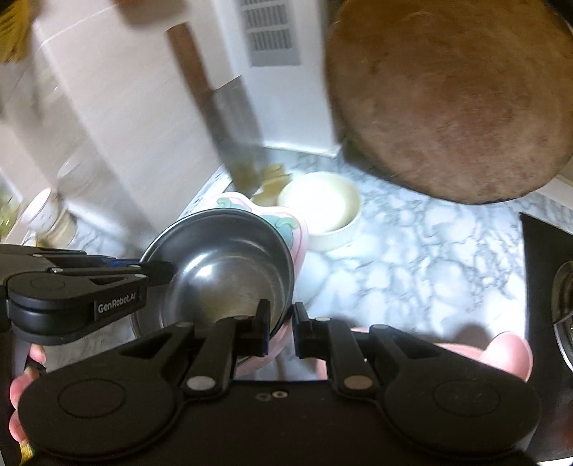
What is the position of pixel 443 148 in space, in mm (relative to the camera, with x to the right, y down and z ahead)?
(227, -134, 307)

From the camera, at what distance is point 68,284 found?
92 mm

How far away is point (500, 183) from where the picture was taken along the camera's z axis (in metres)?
0.299

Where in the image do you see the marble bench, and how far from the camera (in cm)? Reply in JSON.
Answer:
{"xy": [423, 251], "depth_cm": 34.1}

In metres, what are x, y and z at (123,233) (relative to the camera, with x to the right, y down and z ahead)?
(-0.260, -0.018, 0.381)

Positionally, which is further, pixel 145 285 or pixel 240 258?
pixel 240 258

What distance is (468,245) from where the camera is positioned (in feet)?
1.087

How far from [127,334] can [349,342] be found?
14.89 inches

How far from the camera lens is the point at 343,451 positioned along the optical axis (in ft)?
0.121

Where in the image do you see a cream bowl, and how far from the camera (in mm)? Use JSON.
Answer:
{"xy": [322, 204], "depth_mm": 411}

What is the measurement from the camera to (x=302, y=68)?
306mm

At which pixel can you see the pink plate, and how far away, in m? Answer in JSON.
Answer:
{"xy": [299, 233], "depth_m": 0.175}

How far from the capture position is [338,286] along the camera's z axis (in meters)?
0.336

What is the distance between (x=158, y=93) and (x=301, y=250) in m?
0.247

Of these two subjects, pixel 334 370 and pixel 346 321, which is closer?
pixel 334 370

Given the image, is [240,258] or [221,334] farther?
[240,258]

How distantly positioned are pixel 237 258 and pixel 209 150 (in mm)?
236

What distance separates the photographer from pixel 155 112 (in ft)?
0.835

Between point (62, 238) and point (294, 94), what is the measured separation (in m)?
0.588

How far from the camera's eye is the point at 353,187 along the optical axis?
352mm
